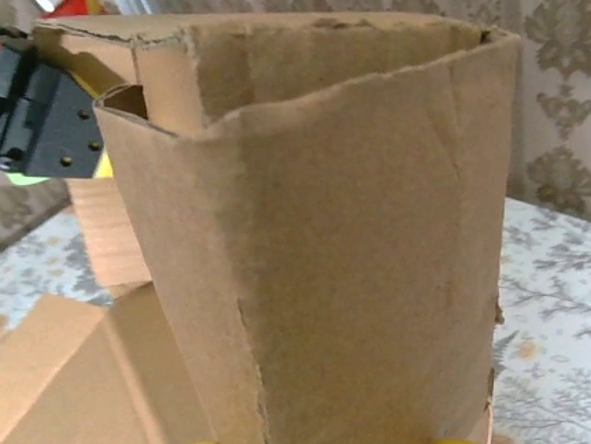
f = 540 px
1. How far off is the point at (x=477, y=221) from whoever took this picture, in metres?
Approximately 0.08 m
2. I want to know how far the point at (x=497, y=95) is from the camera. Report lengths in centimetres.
Approximately 8 cm
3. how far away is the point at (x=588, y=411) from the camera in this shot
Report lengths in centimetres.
Approximately 33 cm
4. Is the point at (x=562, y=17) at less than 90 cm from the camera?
Yep
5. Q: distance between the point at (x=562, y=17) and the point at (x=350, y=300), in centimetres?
Approximately 41 cm
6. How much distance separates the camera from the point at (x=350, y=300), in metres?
Approximately 0.07 m
